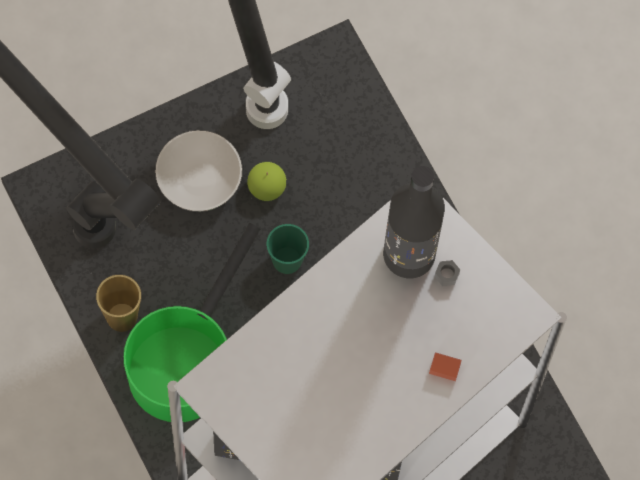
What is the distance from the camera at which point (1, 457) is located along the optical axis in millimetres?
4795

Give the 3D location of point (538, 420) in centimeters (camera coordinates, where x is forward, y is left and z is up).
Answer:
(406.5, -35.8, -29.5)

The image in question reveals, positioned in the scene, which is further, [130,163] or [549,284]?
[549,284]

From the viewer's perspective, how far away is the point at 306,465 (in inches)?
136.37

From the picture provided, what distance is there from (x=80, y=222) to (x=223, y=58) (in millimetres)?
1109

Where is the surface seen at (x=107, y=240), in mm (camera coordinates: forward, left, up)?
(4134, 354, -1)

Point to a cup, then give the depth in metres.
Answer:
(287,247), 4.154 metres

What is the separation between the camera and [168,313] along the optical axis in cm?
403.5

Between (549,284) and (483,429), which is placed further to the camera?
(549,284)

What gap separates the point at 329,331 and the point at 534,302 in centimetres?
29.7

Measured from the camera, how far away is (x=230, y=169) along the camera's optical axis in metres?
4.18

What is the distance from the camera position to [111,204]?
3840 mm

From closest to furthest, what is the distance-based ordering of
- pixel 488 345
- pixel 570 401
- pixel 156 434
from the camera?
1. pixel 488 345
2. pixel 156 434
3. pixel 570 401

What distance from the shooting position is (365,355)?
11.554 ft

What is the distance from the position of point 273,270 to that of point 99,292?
31.0 centimetres

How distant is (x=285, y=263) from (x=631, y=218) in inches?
45.73

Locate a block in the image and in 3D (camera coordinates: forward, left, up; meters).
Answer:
(445, 366), at (3.501, -0.177, -0.178)

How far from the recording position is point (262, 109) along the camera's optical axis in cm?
419.0

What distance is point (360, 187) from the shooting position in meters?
4.20
